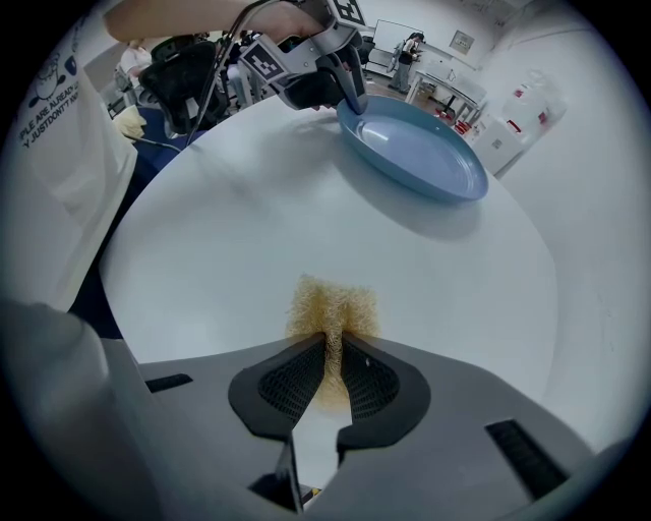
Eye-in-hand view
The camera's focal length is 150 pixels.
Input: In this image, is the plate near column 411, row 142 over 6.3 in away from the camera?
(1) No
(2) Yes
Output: 2
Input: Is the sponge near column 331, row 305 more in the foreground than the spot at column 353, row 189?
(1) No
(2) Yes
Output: 2
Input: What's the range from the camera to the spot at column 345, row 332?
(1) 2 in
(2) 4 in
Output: 2
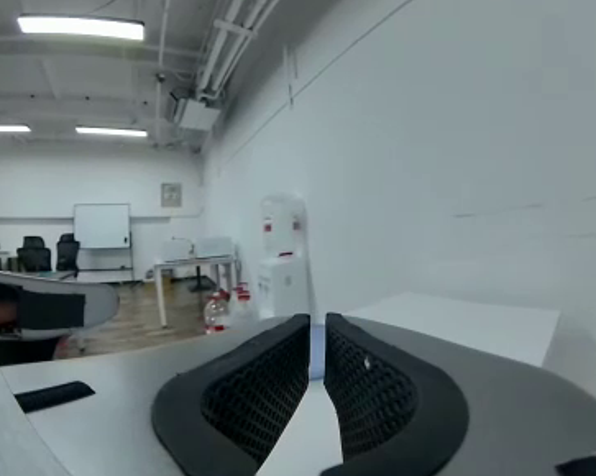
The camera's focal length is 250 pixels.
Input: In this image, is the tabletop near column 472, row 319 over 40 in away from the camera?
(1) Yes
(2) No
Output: 2
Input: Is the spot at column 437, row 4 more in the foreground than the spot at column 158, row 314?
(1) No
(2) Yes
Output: 2
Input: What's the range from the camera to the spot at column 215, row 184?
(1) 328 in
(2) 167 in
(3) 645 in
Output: 2
